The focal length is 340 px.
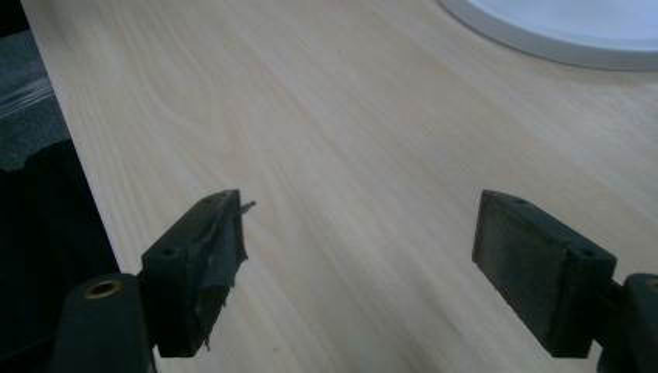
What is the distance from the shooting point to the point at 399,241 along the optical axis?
0.463 ft

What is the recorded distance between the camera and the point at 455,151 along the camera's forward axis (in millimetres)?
161

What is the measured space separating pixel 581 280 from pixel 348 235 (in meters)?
0.089

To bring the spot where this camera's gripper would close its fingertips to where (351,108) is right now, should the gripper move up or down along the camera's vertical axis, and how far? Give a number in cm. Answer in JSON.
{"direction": "up", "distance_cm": 4.8}

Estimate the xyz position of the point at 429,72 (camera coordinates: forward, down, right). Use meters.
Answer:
(0.187, -0.063, 0.056)

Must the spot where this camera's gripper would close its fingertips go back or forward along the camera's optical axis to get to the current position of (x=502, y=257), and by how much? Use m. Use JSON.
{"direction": "back", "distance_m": 0.026}

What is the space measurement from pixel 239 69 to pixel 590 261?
0.187 metres

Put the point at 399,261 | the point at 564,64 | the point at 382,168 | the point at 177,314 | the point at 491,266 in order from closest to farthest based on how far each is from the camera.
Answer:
the point at 177,314 → the point at 491,266 → the point at 399,261 → the point at 382,168 → the point at 564,64

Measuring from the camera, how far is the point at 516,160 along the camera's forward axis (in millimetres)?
157

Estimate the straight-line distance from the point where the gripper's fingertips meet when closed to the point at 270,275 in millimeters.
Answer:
51

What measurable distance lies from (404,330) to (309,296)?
0.038 meters

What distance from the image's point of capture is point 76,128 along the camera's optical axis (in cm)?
18.0

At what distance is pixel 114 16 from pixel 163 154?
0.429ft

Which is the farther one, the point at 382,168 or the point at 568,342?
the point at 382,168

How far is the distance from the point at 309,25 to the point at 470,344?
193mm

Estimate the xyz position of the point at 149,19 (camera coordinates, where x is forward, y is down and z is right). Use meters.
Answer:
(0.224, -0.111, -0.119)

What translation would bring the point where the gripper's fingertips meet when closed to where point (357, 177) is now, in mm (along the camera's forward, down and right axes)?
(44, -10, 5)

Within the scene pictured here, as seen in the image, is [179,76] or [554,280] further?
[179,76]

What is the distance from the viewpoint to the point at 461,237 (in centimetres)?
14.1

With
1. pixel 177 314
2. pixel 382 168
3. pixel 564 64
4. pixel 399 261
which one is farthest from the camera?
pixel 564 64

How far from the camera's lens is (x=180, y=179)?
0.530ft

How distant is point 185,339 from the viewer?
0.067 meters

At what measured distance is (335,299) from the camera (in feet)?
0.431

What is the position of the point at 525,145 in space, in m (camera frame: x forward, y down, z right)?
(0.161, -0.020, 0.094)

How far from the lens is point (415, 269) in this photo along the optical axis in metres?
0.135

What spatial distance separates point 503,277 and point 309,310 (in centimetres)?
7.3

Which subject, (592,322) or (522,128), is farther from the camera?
(522,128)
